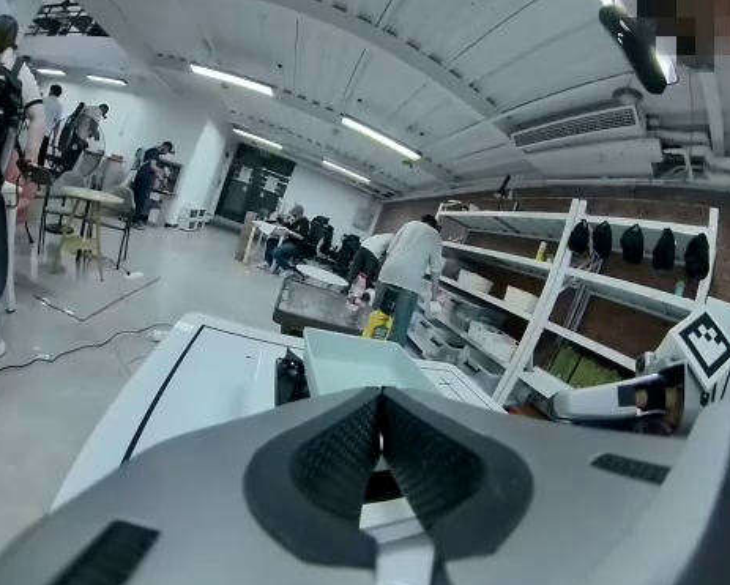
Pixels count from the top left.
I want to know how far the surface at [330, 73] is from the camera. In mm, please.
2249 mm.
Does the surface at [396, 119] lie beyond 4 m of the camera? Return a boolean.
False
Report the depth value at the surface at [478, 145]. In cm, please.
277.3 cm.
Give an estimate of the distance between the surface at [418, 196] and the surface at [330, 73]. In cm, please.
324.1 cm.
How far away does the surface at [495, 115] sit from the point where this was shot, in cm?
183.6 cm.
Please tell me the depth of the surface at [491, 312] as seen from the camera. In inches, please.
92.1 in.
